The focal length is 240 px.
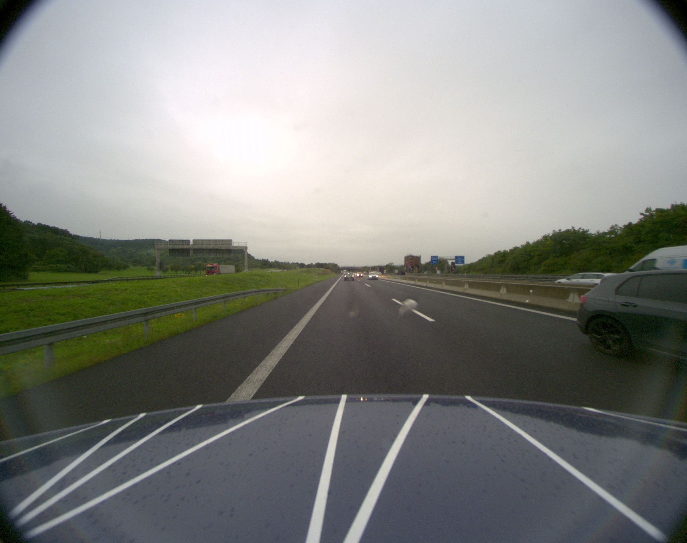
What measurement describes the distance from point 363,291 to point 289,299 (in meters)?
6.45

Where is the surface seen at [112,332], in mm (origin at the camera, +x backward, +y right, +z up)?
(-5177, -4983, -1258)

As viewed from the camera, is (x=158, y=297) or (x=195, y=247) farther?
(x=195, y=247)

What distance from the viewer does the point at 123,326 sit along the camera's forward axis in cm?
549

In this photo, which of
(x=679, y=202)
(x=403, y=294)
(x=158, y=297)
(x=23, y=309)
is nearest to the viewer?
(x=23, y=309)

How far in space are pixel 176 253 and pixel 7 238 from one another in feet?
132

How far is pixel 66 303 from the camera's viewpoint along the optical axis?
362 inches

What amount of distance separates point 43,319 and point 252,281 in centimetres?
1934

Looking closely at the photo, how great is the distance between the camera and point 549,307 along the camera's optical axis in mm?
5122

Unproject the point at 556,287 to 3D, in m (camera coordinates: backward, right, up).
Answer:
(-5.26, 4.62, -0.29)

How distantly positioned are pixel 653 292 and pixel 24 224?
10750 cm

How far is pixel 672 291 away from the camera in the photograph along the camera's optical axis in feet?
13.1

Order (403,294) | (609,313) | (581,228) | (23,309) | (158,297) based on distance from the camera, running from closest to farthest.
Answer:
1. (609,313)
2. (23,309)
3. (158,297)
4. (403,294)
5. (581,228)

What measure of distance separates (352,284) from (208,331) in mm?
24626

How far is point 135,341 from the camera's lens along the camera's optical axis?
6.06m

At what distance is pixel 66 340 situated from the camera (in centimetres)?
439

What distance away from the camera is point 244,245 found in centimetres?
5581

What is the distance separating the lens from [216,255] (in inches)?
2237

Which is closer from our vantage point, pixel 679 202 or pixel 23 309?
pixel 23 309

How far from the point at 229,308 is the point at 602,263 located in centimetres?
6593

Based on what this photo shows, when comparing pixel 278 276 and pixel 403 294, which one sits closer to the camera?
pixel 403 294

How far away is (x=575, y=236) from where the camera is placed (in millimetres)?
57542

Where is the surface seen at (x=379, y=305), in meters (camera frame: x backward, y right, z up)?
(-11.41, 1.64, -1.49)
